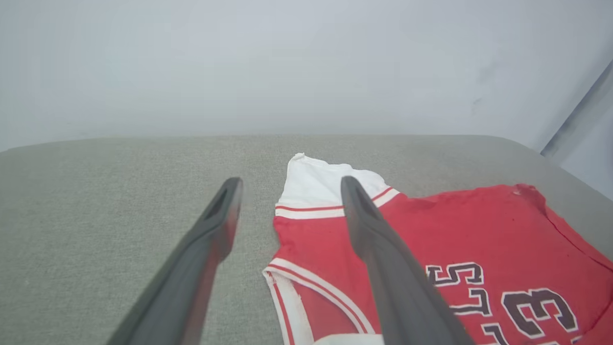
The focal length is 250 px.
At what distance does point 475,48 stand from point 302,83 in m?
0.49

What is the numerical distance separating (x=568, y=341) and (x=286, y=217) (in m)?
0.30

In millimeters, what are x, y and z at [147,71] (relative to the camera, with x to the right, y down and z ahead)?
(-342, -219, 519)

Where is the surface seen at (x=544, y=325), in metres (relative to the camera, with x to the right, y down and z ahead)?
(0.236, 0.152, 0.241)

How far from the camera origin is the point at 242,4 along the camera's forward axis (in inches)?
19.10

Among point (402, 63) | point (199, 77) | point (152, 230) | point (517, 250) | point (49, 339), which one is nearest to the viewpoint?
point (49, 339)

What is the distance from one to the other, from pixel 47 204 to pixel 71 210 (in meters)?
0.04

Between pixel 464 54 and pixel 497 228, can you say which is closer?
pixel 497 228

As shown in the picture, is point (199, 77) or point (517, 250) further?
point (199, 77)

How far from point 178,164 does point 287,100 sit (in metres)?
0.35

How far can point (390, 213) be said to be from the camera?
0.32 m

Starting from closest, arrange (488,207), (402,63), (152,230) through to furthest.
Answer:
(152,230) < (488,207) < (402,63)

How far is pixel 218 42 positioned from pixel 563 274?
675mm

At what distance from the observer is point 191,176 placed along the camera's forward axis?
1.102 ft

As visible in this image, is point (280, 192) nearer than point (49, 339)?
No

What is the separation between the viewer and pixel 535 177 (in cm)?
45.8

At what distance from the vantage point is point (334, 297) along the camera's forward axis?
0.748 feet

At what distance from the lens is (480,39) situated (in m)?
0.66

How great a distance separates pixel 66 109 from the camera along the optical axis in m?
0.53

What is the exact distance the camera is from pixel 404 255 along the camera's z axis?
0.07 metres

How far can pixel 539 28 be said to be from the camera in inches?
26.48

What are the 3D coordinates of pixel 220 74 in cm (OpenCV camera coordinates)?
(-19.5, -22.5, 55.7)

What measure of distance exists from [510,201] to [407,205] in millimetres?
172
